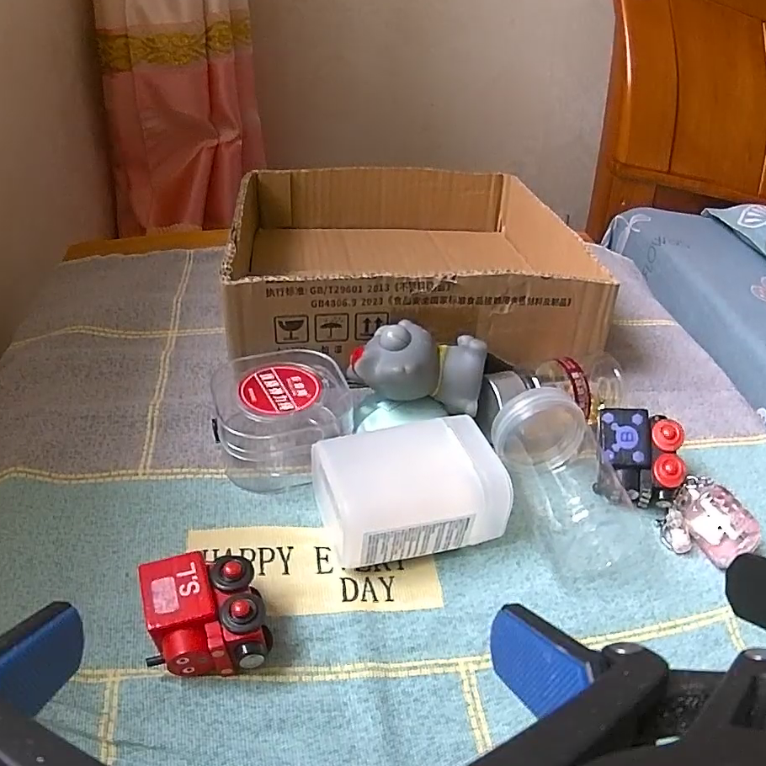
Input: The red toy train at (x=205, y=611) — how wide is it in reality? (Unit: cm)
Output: 5.0
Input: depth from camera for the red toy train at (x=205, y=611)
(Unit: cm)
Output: 24.6
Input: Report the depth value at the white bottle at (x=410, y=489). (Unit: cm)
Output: 27.9
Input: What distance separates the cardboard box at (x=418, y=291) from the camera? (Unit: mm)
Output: 355
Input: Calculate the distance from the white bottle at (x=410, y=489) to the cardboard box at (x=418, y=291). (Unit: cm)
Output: 13.8
